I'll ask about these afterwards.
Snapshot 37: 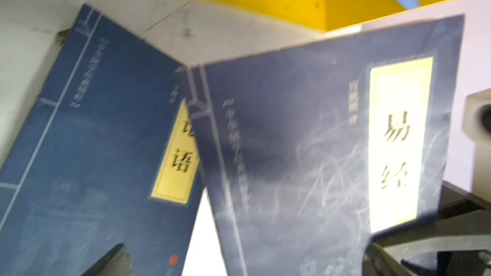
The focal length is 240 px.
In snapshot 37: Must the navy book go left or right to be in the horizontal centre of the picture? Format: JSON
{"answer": "right"}
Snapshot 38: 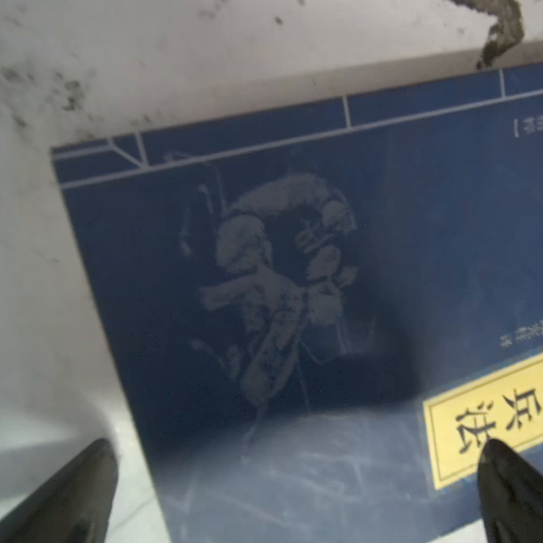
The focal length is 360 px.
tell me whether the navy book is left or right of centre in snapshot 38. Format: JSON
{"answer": "right"}
